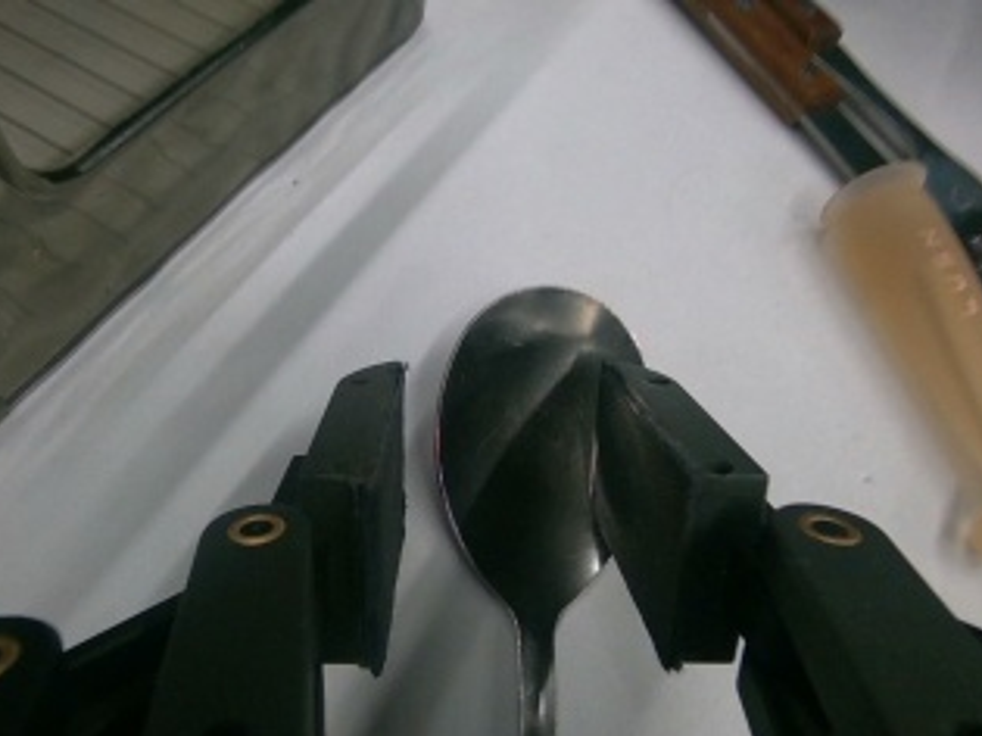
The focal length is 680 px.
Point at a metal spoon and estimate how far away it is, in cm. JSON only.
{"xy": [515, 441], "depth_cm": 9.9}
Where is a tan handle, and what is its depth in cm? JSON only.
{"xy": [896, 244], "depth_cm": 13.5}
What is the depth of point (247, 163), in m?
0.135
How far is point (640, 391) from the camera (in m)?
0.086
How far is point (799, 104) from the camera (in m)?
0.167
